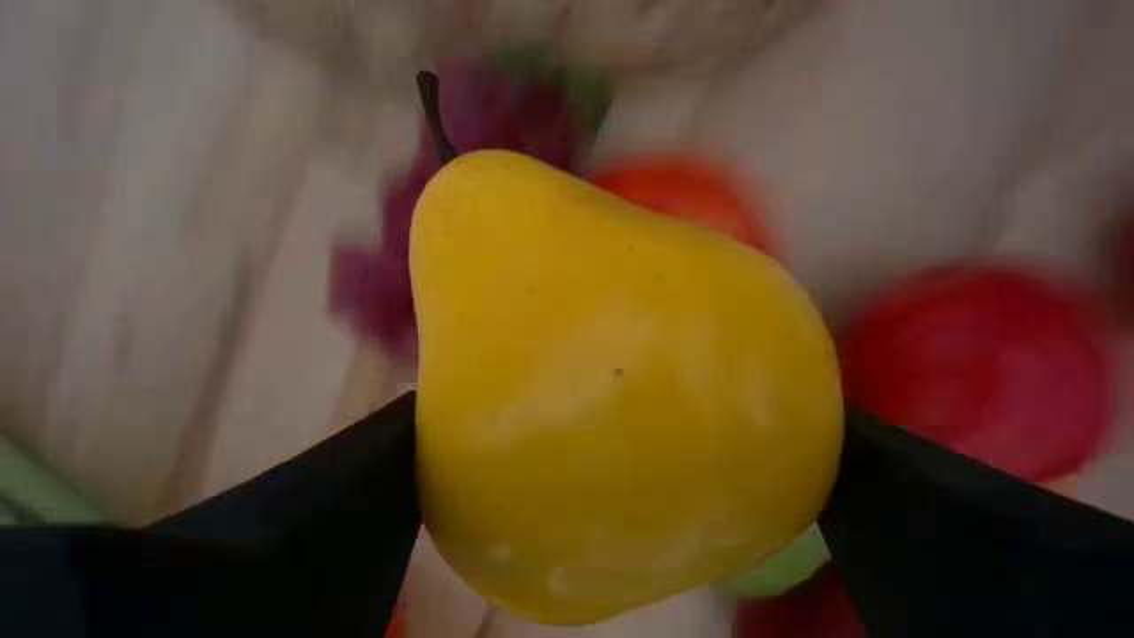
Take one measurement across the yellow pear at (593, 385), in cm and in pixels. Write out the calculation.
True size: about 6.2 cm
Endpoints: (418, 392), (839, 377)
Apparent size = sqrt((839 - 418)^2 + (392 - 377)^2) = 421 px
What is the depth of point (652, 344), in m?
0.07
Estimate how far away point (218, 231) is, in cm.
22.7
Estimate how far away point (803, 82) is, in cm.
22.8
